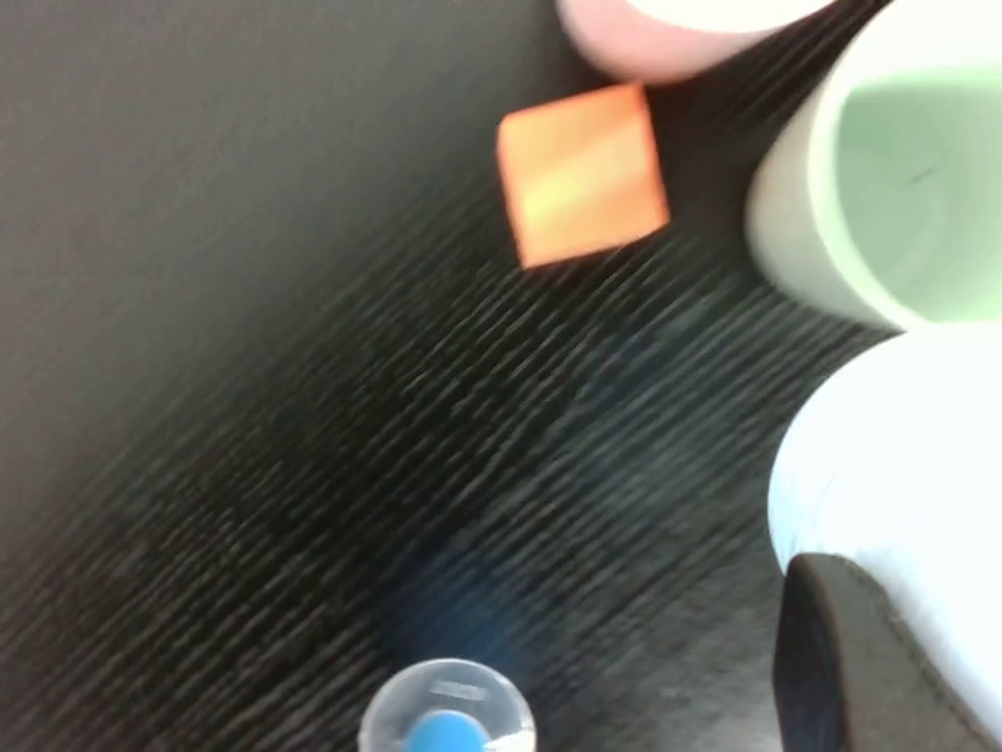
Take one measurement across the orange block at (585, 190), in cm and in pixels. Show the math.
Physical span ~ 4.5 cm
Edges: (563, 99), (601, 251)
Span in pixels = sqrt((601 - 563)**2 + (251 - 99)**2) = 157 px
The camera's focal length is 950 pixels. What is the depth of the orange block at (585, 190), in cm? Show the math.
Distance from the camera = focal length * physical span / span in pixels = 950 * 4.5 / 157 = 27.2 cm
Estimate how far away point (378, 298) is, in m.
0.300
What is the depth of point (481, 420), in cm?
30.1
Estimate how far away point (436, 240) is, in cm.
30.0
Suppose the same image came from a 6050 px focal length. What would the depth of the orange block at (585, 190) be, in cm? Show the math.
Distance from the camera = focal length * physical span / span in pixels = 6050 * 4.5 / 157 = 173.4 cm
